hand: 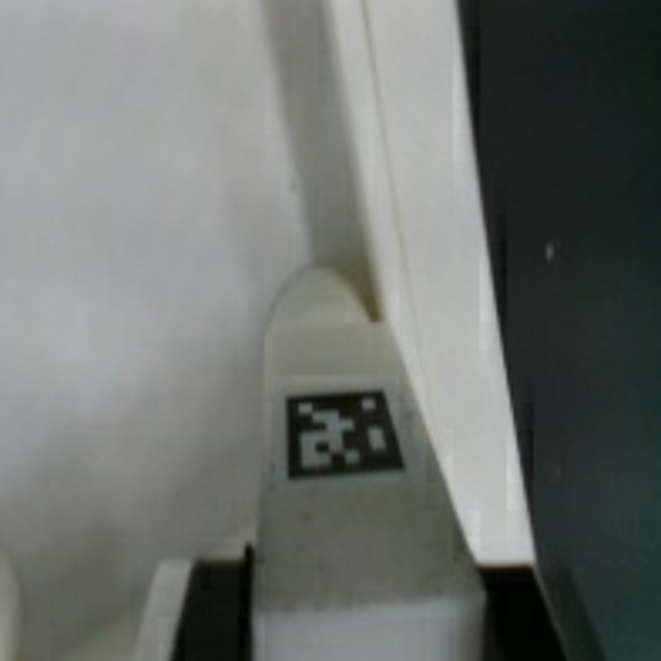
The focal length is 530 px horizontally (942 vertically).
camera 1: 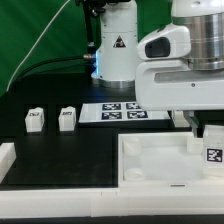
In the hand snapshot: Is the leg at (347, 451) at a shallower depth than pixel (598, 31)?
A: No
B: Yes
B
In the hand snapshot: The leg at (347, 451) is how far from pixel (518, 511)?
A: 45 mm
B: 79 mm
B
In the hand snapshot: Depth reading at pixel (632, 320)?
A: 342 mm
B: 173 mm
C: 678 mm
B
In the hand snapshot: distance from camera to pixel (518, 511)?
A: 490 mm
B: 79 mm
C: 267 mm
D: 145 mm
D
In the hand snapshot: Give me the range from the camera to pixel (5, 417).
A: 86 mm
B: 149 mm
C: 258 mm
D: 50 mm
B
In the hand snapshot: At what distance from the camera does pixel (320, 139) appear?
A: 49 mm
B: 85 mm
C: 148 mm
C
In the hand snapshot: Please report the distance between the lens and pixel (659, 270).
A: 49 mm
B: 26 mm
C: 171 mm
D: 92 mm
C
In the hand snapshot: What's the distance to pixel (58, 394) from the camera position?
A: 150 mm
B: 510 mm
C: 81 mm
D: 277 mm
A
